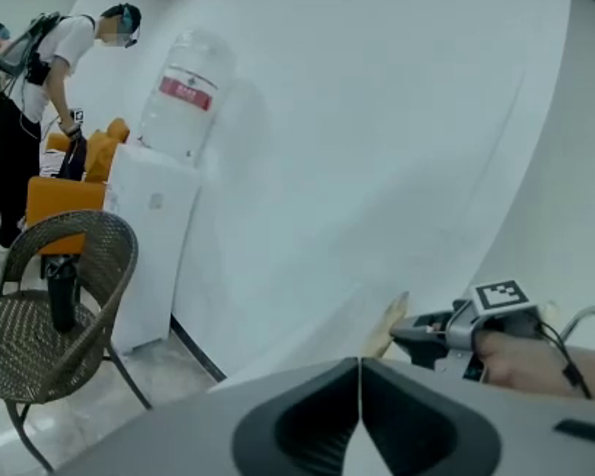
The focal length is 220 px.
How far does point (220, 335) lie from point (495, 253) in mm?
1047

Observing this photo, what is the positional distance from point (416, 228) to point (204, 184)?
0.835 meters

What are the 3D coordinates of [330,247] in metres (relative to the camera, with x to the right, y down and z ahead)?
(0.089, 0.026, 0.606)

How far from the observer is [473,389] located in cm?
5.2

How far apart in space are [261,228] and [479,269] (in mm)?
651

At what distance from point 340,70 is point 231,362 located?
1.142 metres

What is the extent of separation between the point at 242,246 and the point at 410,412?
77.3cm

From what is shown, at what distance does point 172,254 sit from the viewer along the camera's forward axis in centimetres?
93.5

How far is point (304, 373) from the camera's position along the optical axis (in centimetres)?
8.7

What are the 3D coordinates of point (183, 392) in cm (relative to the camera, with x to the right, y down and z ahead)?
(-53.2, 63.7, 82.7)

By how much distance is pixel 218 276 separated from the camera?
0.876 metres

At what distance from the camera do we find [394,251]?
506mm

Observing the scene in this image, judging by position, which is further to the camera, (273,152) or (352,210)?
(273,152)

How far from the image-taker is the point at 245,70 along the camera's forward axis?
84.4cm

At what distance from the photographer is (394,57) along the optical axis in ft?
1.665

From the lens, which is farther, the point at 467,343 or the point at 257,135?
the point at 257,135

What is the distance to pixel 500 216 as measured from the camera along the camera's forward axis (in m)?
0.362

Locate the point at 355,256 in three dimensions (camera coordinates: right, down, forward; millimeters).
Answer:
(150, 48, 564)

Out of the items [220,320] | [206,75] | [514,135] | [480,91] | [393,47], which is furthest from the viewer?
[220,320]

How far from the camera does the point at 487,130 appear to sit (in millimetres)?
376

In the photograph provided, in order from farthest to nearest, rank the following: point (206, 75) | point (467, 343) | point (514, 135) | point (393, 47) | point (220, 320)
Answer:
point (220, 320)
point (206, 75)
point (393, 47)
point (514, 135)
point (467, 343)

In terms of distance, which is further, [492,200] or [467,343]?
[492,200]

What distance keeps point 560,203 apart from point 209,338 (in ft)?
4.623
